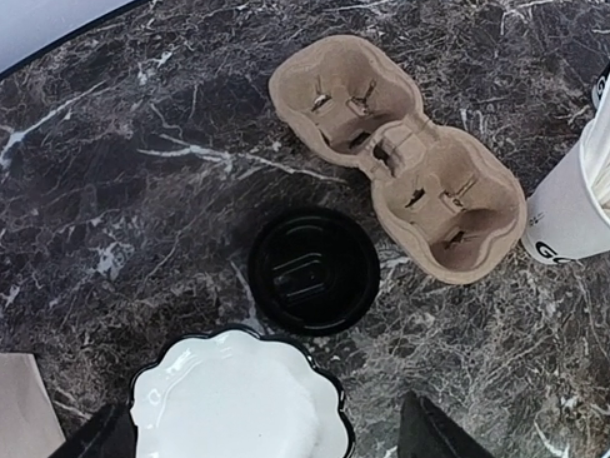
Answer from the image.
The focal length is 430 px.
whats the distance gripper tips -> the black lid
Approximately 208 mm.
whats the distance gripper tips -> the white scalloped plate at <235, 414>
Approximately 189 mm.
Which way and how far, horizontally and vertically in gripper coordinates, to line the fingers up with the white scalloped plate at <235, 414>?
Left: 17 mm, down: 148 mm.
